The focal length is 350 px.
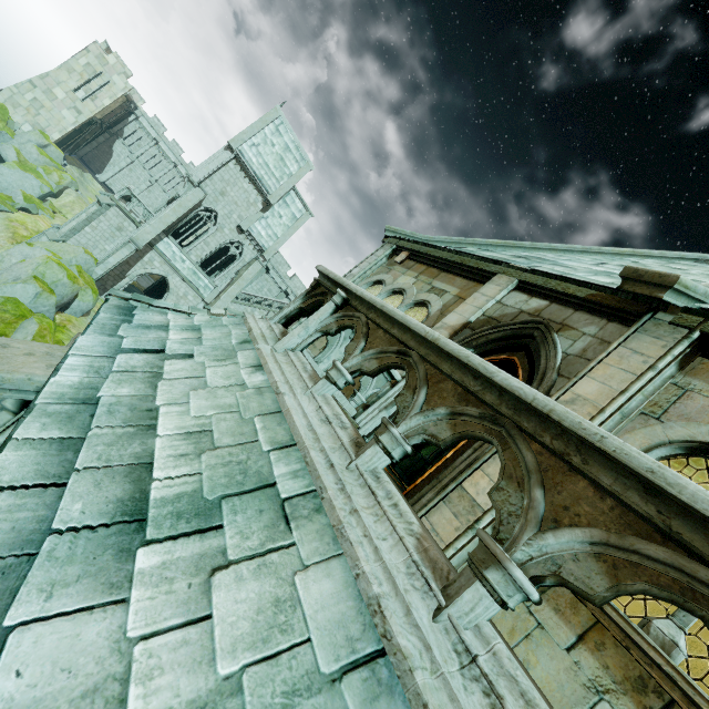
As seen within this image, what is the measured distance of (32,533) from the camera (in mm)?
1663

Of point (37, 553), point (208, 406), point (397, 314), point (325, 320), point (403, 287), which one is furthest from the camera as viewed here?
point (403, 287)

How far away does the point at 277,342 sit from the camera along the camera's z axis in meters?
3.97

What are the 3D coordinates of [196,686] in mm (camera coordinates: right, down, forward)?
(-555, 1167, 1247)

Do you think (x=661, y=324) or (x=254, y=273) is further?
(x=254, y=273)

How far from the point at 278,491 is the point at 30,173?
52.2 meters

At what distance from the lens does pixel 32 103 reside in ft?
127

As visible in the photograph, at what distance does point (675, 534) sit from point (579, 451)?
1.44 ft

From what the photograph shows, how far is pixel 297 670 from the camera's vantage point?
1.30 m

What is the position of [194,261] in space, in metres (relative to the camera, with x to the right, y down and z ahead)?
(-13.77, -7.96, 30.50)

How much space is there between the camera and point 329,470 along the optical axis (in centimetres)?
228

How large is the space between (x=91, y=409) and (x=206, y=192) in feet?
97.4

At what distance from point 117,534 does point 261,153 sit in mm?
33637

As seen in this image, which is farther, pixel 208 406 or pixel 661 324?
pixel 661 324

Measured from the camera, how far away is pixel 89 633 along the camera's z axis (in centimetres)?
135

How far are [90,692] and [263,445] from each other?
1.36m

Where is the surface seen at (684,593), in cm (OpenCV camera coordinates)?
(116, 84, 125)

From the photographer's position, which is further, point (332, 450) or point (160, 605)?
point (332, 450)

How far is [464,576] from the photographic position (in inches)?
62.9

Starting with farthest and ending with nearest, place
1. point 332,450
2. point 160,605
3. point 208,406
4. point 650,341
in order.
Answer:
point 650,341 → point 208,406 → point 332,450 → point 160,605

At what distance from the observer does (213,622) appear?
4.70 ft

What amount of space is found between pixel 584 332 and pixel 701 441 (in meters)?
1.81

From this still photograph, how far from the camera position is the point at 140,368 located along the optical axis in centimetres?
326
